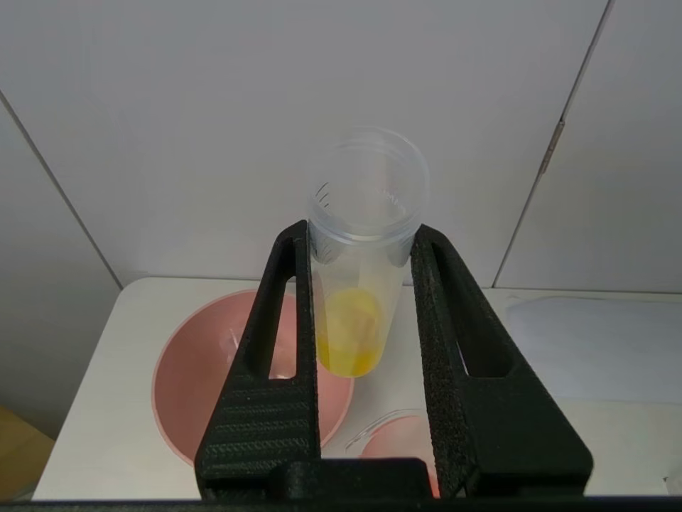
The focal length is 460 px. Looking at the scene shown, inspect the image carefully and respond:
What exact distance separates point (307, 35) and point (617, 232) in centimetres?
31.5

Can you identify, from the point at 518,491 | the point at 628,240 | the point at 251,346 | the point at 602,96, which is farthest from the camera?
the point at 628,240

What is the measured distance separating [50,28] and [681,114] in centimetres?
42.0

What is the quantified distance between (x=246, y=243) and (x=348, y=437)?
0.649ft

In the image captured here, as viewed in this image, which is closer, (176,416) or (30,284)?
(176,416)

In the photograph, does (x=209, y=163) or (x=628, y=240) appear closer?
(x=209, y=163)

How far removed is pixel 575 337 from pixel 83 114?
45.9cm

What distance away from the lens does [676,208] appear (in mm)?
384

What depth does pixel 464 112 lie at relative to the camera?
1.052 ft

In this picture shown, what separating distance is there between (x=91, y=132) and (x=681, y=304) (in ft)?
1.827

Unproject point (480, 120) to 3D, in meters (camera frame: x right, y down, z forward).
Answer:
(0.098, -0.095, 0.325)

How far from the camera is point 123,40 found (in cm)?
28.6

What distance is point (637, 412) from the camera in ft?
1.291

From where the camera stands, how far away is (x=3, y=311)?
1.837 ft

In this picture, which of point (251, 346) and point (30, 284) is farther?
point (30, 284)

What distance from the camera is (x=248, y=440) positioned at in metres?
0.069

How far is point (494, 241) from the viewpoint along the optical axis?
0.424 meters

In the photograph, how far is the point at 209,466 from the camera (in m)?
0.067

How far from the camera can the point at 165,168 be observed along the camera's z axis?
367mm

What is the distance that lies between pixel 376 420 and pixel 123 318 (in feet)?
0.890

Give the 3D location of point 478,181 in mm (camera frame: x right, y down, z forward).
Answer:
(110, -59, 370)

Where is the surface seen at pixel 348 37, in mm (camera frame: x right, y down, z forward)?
(5, -135, 283)

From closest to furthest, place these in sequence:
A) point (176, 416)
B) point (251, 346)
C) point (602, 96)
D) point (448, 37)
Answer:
point (251, 346), point (448, 37), point (602, 96), point (176, 416)
